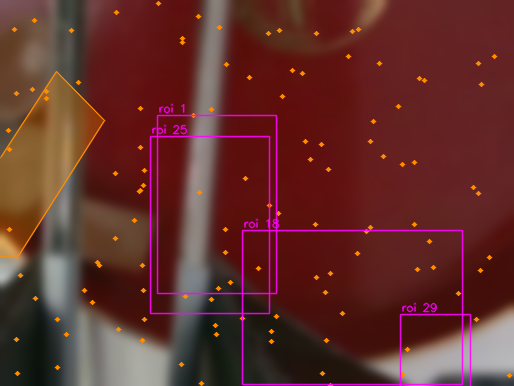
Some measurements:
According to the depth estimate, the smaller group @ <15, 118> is 0.209 m from the camera.
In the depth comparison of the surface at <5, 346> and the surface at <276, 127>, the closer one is the surface at <5, 346>.
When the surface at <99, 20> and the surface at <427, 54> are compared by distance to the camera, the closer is the surface at <99, 20>.
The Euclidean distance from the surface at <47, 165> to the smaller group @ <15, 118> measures 0.103 m.
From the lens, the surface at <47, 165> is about 0.118 m away.
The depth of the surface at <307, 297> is 0.265 m.
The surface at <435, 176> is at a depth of 0.272 m.
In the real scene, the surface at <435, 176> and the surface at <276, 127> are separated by 0.068 m, point to point.
